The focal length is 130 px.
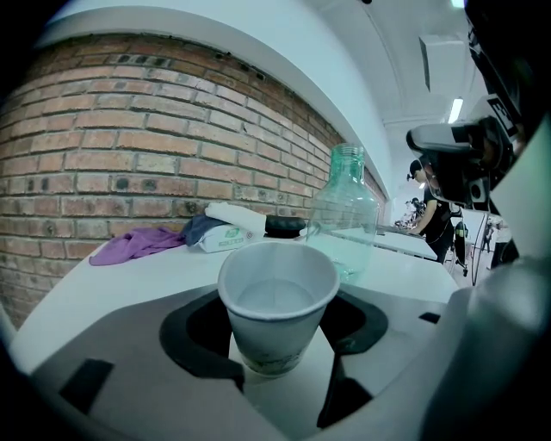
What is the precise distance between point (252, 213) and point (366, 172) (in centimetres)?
159.8

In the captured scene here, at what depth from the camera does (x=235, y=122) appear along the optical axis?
36.2 cm

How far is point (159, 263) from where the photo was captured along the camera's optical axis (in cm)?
17.3

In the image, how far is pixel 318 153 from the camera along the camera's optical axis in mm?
656

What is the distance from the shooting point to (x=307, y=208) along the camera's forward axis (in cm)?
64.9

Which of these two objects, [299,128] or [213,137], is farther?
[299,128]

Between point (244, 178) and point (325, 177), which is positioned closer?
point (244, 178)

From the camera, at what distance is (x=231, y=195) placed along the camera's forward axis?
15.52 inches

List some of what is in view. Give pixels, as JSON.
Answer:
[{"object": "red brick wall", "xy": [129, 147]}, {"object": "white table", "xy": [129, 281]}, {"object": "white paper cup", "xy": [277, 297]}, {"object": "see-through green jar", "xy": [343, 216]}, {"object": "purple cloth", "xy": [138, 245]}]

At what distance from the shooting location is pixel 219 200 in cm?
37.3

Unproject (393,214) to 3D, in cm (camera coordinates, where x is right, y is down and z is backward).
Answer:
(341.2, -13.8, -291.3)

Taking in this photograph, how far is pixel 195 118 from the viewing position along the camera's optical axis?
286 mm

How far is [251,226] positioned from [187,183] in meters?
0.213

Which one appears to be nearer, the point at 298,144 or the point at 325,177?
the point at 298,144

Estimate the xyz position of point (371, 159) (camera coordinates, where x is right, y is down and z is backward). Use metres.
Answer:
(0.932, -0.563, -1.003)

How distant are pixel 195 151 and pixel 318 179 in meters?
0.601

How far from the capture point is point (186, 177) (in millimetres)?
305

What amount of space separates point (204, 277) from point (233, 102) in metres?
0.512
